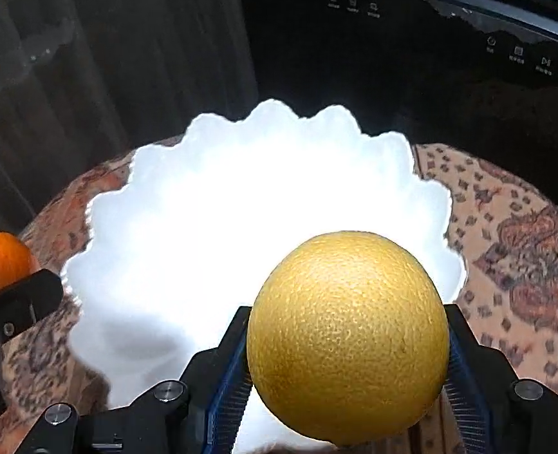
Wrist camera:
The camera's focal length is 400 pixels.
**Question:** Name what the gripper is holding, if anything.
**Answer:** a round yellow fruit

**Question:** Figure out the depth difference between the spot located at 470,56 and the closer large yellow fruit located at 348,336
**Answer:** 24.5 centimeters.

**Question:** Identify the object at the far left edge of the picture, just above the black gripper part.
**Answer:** It is a round orange object, partly cut off, that looks like a fruit.

**Question:** quick check: pixel 548,407 or pixel 114,268 closer to cam?
**Answer:** Pixel 548,407.

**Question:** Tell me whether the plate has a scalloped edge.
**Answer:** Yes, the plate's edge is scalloped.

